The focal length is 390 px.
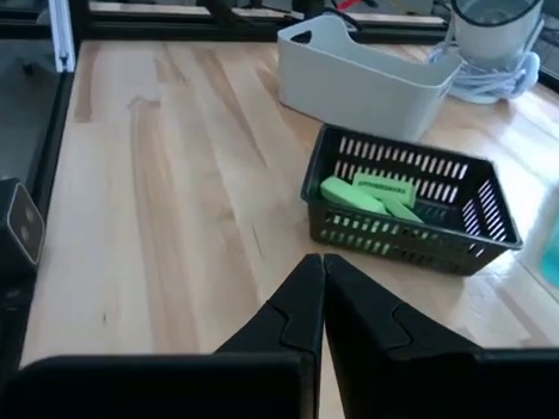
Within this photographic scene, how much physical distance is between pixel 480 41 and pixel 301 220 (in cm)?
36.7

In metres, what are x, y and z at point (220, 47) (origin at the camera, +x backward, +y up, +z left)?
(-0.613, 0.253, 0.092)

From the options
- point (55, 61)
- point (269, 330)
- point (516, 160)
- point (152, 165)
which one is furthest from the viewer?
point (55, 61)

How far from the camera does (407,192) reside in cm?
34.6

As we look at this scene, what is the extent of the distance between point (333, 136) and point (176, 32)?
390mm

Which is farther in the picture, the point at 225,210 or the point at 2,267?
the point at 225,210

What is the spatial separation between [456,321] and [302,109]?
0.296 metres

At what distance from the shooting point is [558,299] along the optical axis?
0.294m

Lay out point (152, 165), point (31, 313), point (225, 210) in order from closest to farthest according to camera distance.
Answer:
point (31, 313), point (225, 210), point (152, 165)

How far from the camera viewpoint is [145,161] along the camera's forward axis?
37.0cm

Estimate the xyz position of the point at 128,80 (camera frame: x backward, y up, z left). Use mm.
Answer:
(-492, 160, 187)

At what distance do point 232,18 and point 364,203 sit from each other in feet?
1.459

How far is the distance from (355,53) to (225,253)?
0.360 m

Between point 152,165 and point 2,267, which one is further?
point 152,165

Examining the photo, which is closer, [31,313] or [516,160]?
[31,313]

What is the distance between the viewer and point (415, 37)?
73.0 centimetres

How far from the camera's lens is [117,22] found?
1.960 feet

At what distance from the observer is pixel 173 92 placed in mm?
481

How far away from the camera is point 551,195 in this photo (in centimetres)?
40.1

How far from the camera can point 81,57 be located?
1.737ft

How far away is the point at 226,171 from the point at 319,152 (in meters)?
0.097

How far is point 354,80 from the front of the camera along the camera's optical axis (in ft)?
1.330

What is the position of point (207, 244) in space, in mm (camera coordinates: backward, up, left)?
(-301, -26, 55)
